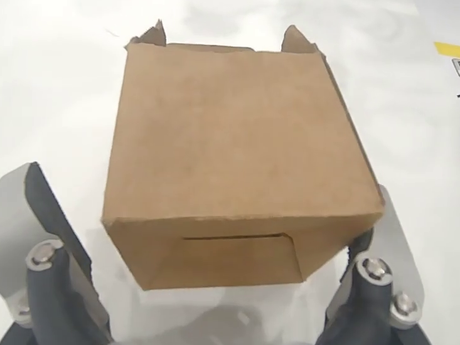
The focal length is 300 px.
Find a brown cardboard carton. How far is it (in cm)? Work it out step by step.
Pixel: (240, 174)
Opposite edges: (111, 153), (368, 162)
Size in the image = sqrt((368 - 111)**2 + (162 - 153)**2) = 257 px
Real size ~ 8.3 cm
Distance from the camera = focal length * real size / size in the image = 300 * 8.3 / 257 = 9.7 cm
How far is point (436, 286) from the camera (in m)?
0.156
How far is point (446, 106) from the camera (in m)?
0.241
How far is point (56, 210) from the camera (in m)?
0.097
